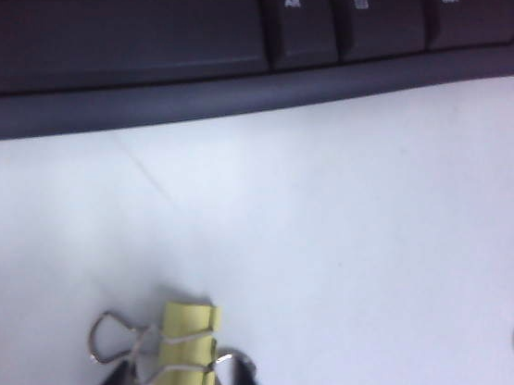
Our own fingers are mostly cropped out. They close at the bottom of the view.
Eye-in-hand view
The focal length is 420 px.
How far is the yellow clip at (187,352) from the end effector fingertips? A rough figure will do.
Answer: 1 in
